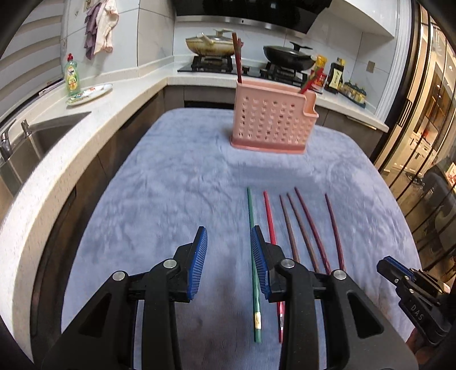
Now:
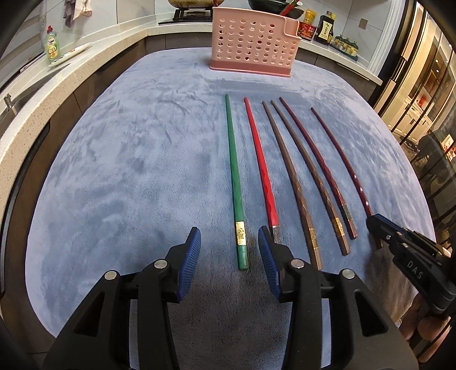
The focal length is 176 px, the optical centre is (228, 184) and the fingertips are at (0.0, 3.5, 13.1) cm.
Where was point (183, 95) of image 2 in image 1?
[208, 185]
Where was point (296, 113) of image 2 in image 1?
[308, 205]
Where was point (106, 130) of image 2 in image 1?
[139, 217]
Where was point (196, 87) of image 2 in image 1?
[220, 174]
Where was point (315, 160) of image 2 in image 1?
[318, 255]
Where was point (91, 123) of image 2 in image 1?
[120, 201]
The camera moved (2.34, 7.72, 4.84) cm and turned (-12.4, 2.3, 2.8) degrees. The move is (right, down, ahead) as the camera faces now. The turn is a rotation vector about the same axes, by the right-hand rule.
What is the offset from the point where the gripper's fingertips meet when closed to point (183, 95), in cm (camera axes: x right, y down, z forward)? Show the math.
Match in image 1: (208, 185)
Lens distortion: too large to triangulate
Depth ≈ 24.1 cm
Right of the camera ≈ -7.1 cm
Down from the camera ≈ -13.9 cm
Offset = (right, down, depth) − fingertips = (-7.1, -13.9, 24.1) − (0.0, 3.5, 13.1) = (-7.1, -17.4, 11.0) cm
Is that point where the fingertips would close? no
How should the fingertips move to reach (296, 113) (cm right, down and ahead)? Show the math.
Match in image 1: (308, 205)
Lens distortion: too large to triangulate
Depth ≈ 24.2 cm
Right of the camera ≈ 10.5 cm
Down from the camera ≈ -11.0 cm
Offset = (right, down, depth) − fingertips = (10.5, -11.0, 24.2) − (0.0, 3.5, 13.1) = (10.5, -14.5, 11.1) cm
Is that point where the fingertips would close? no
